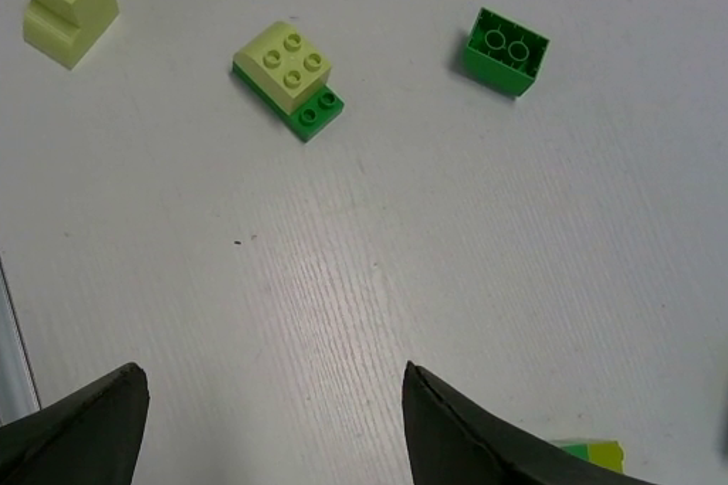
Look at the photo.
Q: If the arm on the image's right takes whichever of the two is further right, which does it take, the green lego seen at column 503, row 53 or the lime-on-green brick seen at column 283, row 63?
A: the green lego
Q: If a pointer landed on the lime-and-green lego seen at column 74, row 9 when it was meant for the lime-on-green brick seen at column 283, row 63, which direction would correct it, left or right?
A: right
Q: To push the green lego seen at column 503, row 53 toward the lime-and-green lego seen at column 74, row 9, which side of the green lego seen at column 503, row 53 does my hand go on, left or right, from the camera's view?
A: right
